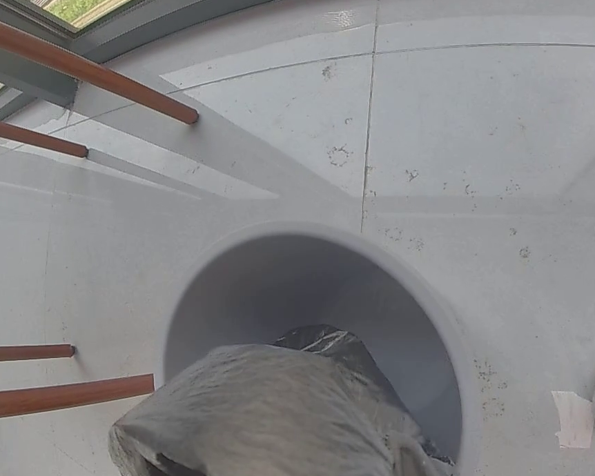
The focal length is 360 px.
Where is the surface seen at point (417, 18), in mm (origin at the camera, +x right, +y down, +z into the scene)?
(154, -310, 438)

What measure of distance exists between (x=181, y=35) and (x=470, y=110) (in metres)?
0.57

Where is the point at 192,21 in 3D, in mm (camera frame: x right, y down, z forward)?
(-215, -407, 633)

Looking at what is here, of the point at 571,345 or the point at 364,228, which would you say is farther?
the point at 364,228

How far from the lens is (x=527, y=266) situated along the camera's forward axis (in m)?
0.34

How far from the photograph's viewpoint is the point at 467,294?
14.61 inches

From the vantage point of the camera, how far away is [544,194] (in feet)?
1.12

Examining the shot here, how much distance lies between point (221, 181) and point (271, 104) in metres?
0.14

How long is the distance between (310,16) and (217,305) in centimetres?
47.7

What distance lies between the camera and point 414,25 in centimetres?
44.0

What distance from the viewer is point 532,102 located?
1.166ft

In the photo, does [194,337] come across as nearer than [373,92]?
Yes

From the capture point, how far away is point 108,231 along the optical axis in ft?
2.27

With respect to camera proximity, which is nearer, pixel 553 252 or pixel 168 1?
pixel 553 252

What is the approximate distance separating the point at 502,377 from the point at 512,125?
11.80 inches

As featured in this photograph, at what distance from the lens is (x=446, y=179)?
398mm

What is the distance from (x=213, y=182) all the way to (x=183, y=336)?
0.35 meters

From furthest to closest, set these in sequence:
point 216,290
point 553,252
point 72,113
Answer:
point 72,113, point 553,252, point 216,290

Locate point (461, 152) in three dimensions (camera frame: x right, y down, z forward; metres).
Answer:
(0.192, -0.106, 0.392)

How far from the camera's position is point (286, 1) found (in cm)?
55.0

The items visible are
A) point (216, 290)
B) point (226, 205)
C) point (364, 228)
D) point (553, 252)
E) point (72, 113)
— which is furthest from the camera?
point (72, 113)

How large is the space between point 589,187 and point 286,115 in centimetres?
41.6

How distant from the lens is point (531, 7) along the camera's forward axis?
363mm
